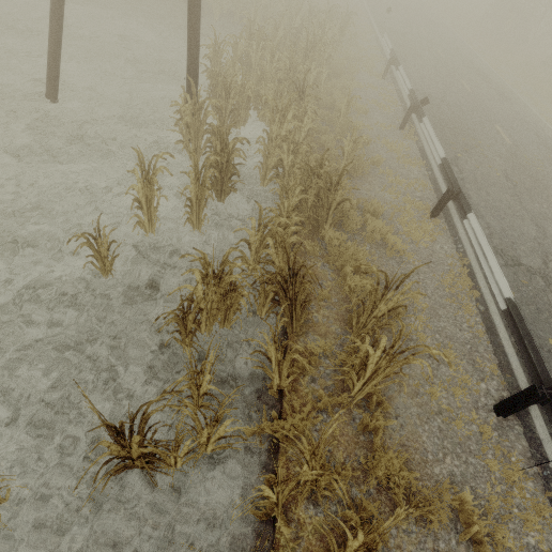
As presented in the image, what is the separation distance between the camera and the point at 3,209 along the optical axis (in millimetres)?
6389

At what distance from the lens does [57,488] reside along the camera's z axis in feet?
12.7

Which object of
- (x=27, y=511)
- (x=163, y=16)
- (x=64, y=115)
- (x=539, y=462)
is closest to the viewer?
(x=27, y=511)

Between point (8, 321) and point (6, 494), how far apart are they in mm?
2536

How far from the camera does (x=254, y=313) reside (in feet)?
19.9

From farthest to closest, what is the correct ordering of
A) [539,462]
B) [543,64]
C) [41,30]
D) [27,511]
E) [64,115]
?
[543,64] → [41,30] → [64,115] → [539,462] → [27,511]

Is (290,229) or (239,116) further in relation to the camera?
(239,116)

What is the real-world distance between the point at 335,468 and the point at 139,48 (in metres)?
14.8

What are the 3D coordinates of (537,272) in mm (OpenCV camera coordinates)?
(5928, -72, 7952)

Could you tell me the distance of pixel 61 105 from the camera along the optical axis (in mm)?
9125

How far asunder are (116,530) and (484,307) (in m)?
7.10

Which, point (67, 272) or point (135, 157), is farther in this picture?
point (135, 157)

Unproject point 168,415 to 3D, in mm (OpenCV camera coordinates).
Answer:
(-1487, 1932, 4649)

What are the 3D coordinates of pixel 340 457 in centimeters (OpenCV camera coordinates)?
(85, 240, 451)

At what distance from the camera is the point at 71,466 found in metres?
4.04

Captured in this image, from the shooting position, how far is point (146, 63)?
39.2 feet

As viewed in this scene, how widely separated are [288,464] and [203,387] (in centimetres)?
158

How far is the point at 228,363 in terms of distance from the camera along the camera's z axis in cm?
534

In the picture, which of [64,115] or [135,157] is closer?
[135,157]

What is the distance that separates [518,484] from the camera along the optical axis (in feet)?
15.5

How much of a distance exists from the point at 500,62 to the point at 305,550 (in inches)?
1160

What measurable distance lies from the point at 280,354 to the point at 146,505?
7.78ft

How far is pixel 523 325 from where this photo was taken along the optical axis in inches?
226
